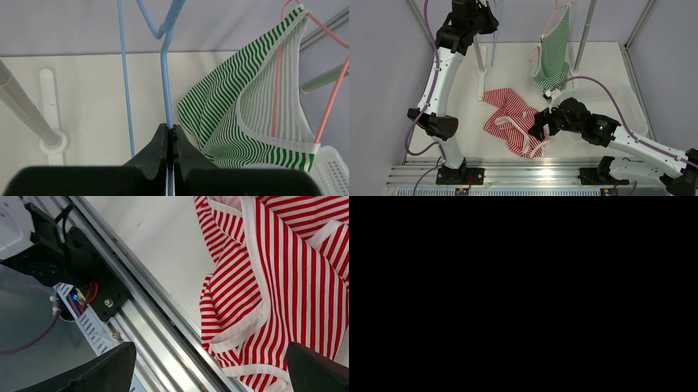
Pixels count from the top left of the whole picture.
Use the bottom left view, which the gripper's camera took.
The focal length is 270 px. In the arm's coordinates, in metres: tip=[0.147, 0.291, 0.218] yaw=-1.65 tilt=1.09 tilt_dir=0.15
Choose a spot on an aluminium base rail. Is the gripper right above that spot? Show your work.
Aluminium base rail: at (163, 352)
Going straight down, the gripper lands at: (273, 354)
Error right in the image ~ -0.172 m
Error up in the image ~ 0.007 m
Image right, in the arm's axes = (cos(yaw), sin(yaw)) = (cos(-1.65), sin(-1.65)) = (-0.079, -0.997)
Image up, in the arm's axes = (-sin(yaw), cos(yaw)) = (0.997, -0.079)
Move = error right * image right + error up * image up = -0.172 * (-0.079, -0.997) + 0.007 * (0.997, -0.079) = (0.021, 0.171) m
Goal = tip + move = (0.147, 0.291) + (0.021, 0.171) = (0.168, 0.462) m
Distance to move = sqrt(0.021**2 + 0.171**2) = 0.172 m
Lined up (within 0.02 m)? 0.172 >= 0.02, so no
